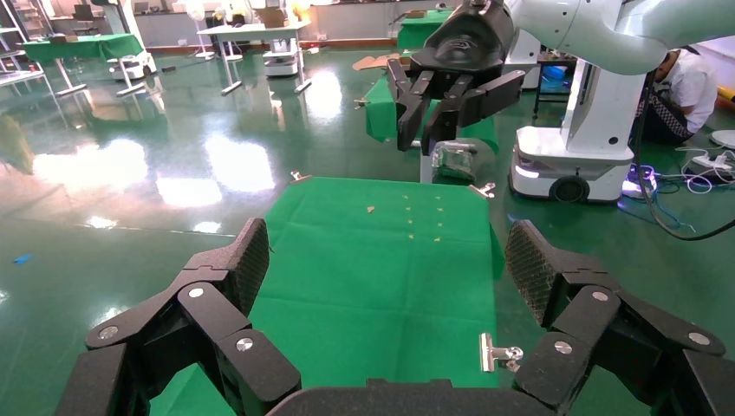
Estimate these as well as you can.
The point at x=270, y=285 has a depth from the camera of 76.4 cm.
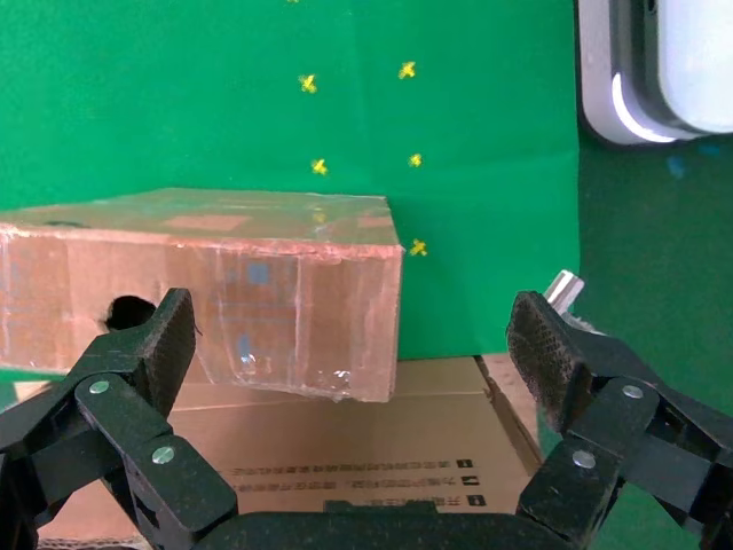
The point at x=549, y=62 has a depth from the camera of 39.0 cm.
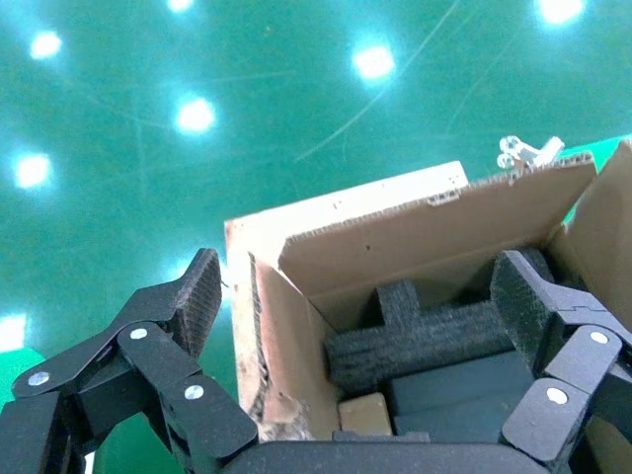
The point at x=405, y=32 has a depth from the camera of 55.9 cm.
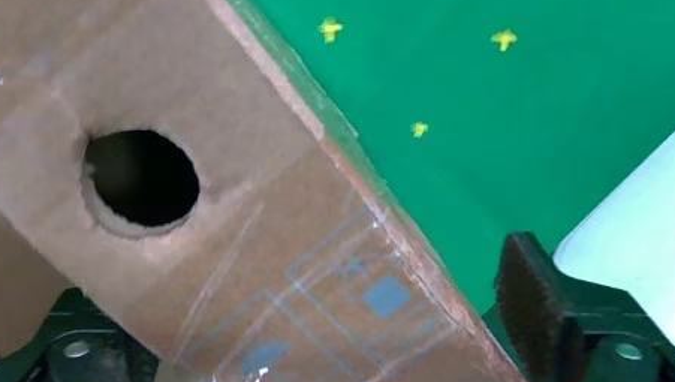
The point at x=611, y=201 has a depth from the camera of 42.4 cm.
